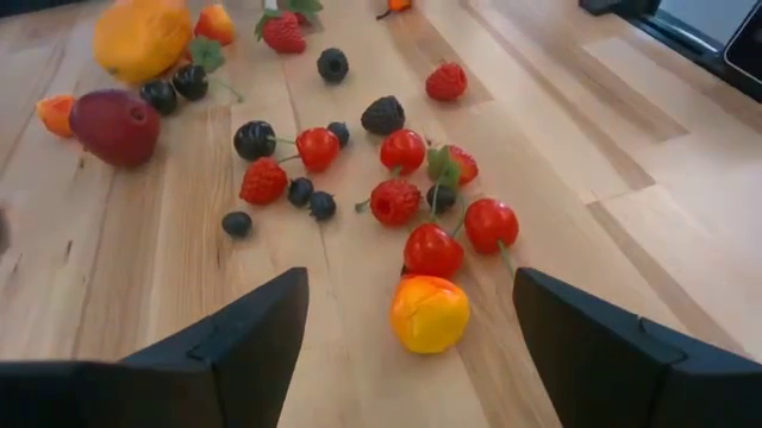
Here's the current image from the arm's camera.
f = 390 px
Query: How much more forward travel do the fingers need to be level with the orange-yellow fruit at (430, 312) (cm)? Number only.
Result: 2.4
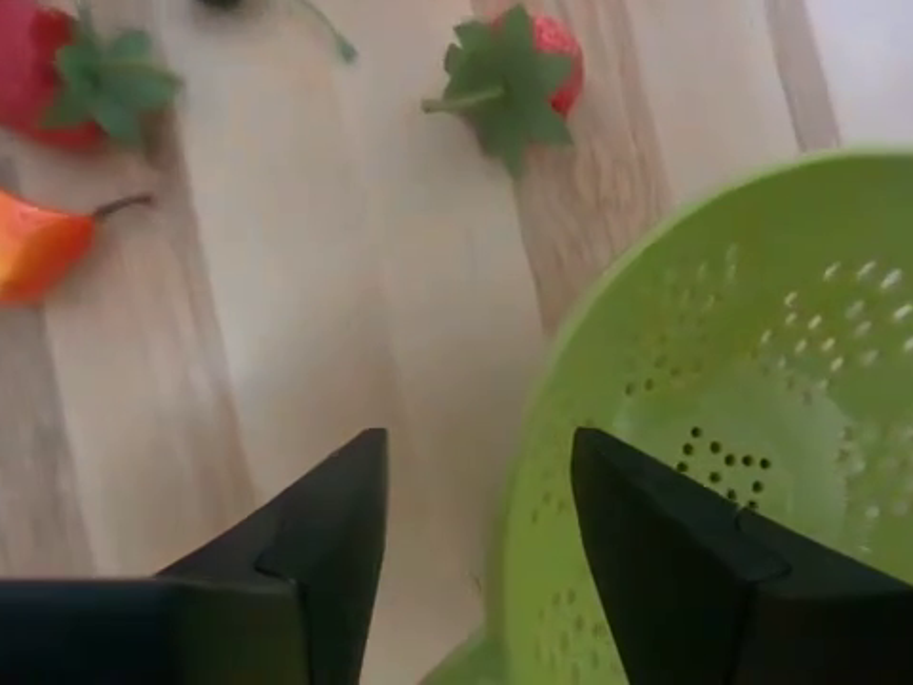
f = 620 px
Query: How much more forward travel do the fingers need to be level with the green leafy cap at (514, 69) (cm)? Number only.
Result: 6.5
